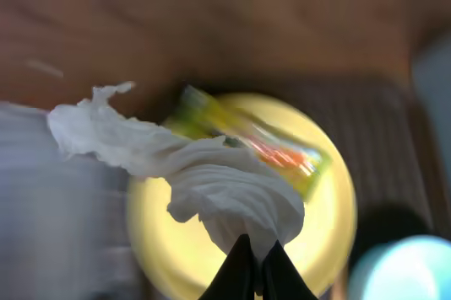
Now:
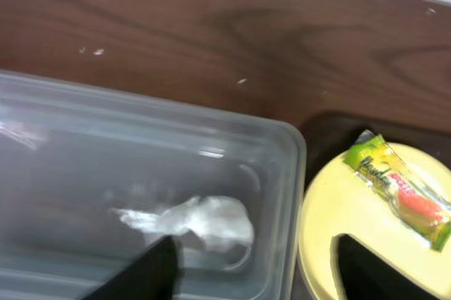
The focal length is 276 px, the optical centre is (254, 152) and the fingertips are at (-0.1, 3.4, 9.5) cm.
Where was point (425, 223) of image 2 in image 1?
[291, 177]
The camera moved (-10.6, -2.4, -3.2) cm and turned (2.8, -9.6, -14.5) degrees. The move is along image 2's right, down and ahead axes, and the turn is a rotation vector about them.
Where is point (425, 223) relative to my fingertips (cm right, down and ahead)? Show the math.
Same point in image 1: (291, 177)
Lens distortion: small
With the camera's turn undone = (291, 177) rotated by (-2.8, 9.6, 14.5) degrees = (330, 207)
Parallax in x = 330 - 425 = -95 px
Pixels from centre = 330 - 254 = 76 px
Depth = (focal length * move right - pixels from centre * move ahead) / parallax = (276 * (-10.6) - 76 * (-3.2)) / (-95) = (-2925.6 - (-243.2)) / (-95) = -2682.4 / (-95) = 28.2 cm
Right of the camera: about 17.6 cm
Down from the camera: about 7.5 cm
From the fingertips = (right, down, depth) - fingertips = (17.6, 7.5, 28.2) - (-0.1, 3.4, 9.5) = (17.7, 4.1, 18.7) cm
Between the fingers? no
